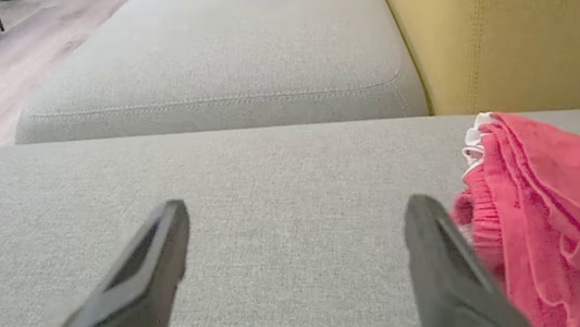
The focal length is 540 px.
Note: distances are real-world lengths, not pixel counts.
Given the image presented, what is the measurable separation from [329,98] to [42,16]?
7.908ft

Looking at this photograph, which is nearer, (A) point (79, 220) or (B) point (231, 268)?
(B) point (231, 268)

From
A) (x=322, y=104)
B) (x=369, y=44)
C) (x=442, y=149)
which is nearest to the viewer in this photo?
(x=442, y=149)

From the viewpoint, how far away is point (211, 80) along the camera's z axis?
70.1 centimetres

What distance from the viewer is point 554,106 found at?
59.8cm

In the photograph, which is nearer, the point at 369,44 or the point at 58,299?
the point at 58,299

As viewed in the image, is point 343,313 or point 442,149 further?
point 442,149

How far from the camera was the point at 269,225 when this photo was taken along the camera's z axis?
35.8 centimetres

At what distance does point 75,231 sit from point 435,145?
0.284 m

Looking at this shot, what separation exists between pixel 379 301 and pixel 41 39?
7.711 ft

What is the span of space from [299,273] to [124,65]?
1.762 feet

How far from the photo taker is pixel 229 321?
0.956 ft

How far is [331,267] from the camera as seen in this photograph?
31.6cm

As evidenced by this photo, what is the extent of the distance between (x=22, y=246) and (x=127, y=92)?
1.218 feet

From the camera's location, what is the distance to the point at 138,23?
2.956 ft

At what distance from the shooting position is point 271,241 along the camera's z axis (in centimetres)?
34.1

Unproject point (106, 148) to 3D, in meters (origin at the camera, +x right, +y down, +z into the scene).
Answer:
(-0.176, -0.014, 0.512)

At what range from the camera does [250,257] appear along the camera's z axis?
331 millimetres

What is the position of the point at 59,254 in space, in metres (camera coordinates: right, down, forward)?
(-0.155, 0.061, 0.358)

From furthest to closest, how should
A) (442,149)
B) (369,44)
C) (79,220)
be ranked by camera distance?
(369,44)
(442,149)
(79,220)

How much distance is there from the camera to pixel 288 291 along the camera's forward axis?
0.994 feet

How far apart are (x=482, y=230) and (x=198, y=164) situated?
270 millimetres

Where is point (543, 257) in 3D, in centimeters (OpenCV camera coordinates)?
(10.0, 3.7, 21.1)
